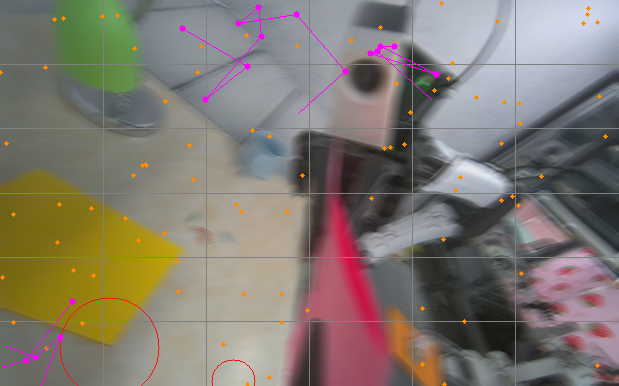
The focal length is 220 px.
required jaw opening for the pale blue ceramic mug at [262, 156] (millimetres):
97
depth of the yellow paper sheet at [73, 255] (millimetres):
276
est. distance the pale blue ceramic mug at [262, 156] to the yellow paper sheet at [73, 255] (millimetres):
363
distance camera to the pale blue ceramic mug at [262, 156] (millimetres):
543
